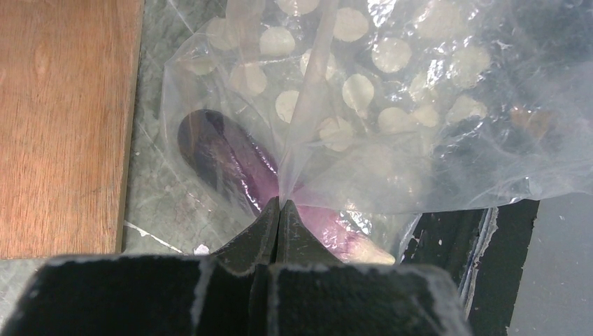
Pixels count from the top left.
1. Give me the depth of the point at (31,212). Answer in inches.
7.0 in.
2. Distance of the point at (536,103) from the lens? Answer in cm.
Looks like 28.3 cm.
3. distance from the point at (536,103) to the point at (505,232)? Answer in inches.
Just about 4.9 in.
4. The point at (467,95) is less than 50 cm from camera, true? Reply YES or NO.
YES
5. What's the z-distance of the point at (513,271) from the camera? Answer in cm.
Maybe 26.8 cm.
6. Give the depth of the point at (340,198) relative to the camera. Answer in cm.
23.0 cm.
